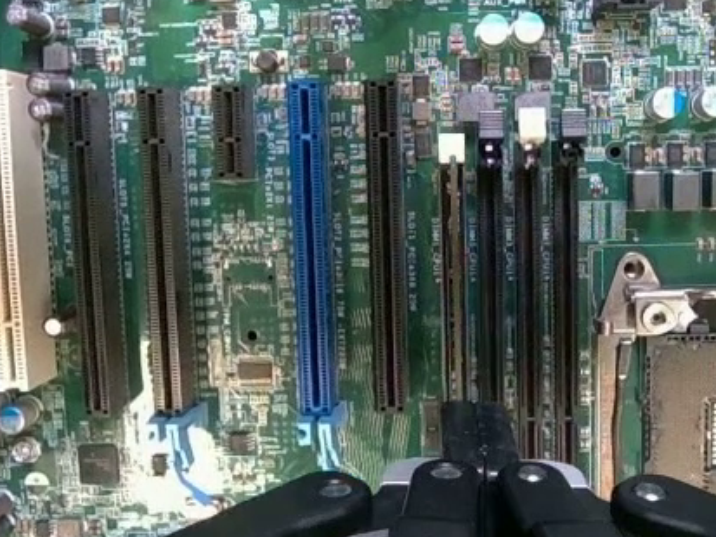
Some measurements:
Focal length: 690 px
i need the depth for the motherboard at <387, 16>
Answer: 18.4 centimetres
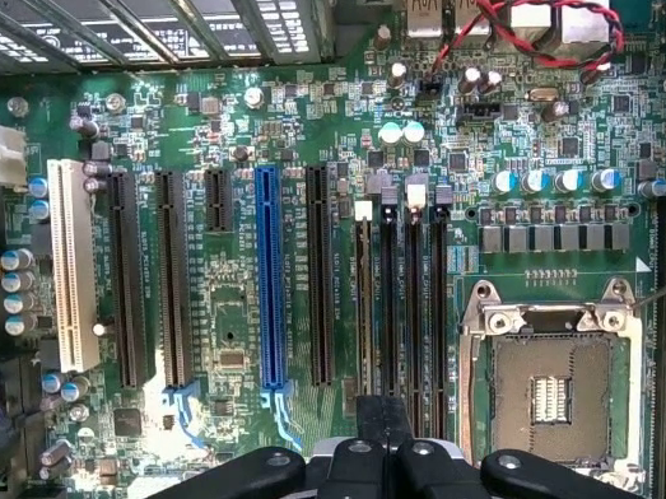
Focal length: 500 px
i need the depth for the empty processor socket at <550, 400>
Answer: 20.8 centimetres
